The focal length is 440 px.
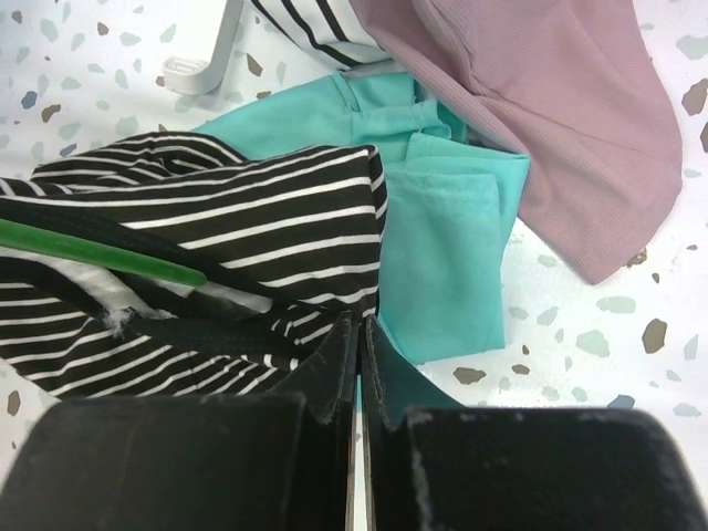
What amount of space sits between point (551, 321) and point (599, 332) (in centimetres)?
2.8

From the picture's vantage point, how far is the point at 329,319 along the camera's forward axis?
0.168 metres

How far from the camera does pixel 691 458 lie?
0.815ft

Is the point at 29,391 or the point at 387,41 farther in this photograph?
the point at 29,391

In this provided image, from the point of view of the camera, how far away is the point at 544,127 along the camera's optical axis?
0.235 m

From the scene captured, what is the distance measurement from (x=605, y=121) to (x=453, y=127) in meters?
0.084

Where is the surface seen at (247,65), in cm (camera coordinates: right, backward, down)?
(-8.0, -29.8, -14.2)

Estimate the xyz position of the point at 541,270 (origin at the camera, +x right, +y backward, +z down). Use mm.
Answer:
(108, -263, -1)

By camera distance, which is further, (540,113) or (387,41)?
(540,113)

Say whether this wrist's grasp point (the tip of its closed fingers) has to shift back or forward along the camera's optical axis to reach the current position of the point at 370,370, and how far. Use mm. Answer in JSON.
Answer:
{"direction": "back", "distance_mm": 53}

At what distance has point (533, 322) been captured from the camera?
0.867 ft

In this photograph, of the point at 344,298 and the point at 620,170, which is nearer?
the point at 344,298

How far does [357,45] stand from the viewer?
252 mm

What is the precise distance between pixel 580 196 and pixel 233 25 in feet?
0.818

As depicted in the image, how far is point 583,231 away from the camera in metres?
0.247

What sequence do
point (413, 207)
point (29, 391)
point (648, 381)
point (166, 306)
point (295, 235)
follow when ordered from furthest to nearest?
point (29, 391) → point (648, 381) → point (413, 207) → point (166, 306) → point (295, 235)

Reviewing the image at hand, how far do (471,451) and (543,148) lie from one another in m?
0.240

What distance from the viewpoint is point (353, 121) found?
260 mm

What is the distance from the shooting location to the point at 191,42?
0.284 m

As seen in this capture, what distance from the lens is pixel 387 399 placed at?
7.7 centimetres

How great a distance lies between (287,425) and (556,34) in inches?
10.34

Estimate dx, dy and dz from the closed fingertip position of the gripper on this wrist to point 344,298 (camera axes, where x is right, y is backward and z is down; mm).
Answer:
(-5, -6, -9)

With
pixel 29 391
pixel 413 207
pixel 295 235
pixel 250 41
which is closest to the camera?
pixel 295 235

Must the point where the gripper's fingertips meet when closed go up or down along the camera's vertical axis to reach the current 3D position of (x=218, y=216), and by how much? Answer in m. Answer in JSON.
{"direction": "up", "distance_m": 0.038}

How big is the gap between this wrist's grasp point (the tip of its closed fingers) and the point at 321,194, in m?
0.047

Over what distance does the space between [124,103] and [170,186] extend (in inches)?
8.13

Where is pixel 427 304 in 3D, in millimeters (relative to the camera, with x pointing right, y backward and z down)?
(37, -249, 19)
